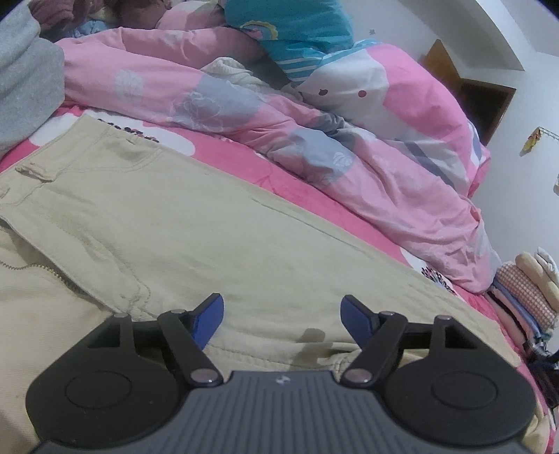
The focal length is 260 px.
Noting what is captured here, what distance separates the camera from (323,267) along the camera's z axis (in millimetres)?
247

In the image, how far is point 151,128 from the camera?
0.334m

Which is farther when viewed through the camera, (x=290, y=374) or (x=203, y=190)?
(x=203, y=190)

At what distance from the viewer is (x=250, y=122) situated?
479mm

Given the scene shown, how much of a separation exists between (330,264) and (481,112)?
8.440ft

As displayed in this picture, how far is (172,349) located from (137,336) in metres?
0.021

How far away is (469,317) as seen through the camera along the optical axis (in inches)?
15.77

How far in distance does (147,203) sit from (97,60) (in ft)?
1.024

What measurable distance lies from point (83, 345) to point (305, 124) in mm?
612

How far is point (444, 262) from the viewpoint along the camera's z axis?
20.55 inches

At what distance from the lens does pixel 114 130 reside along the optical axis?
23.2 cm

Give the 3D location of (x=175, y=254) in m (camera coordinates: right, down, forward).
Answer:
(-0.066, 0.010, 0.154)

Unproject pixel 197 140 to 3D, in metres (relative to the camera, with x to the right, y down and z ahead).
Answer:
(-0.136, -0.162, 0.390)

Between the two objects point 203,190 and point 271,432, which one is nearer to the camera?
point 271,432

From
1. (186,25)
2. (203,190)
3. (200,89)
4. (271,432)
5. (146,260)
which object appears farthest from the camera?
(186,25)

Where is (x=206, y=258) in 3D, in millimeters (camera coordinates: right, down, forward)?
(-50, 13, 167)

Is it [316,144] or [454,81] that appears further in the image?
[454,81]

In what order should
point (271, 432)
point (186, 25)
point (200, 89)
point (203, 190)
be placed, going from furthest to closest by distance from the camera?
point (186, 25)
point (200, 89)
point (203, 190)
point (271, 432)

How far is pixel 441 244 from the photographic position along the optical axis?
53.8cm

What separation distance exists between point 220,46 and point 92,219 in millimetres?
601

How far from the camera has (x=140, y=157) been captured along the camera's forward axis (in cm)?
22.2

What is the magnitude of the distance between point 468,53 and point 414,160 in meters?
2.625

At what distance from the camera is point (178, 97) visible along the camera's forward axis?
358 millimetres
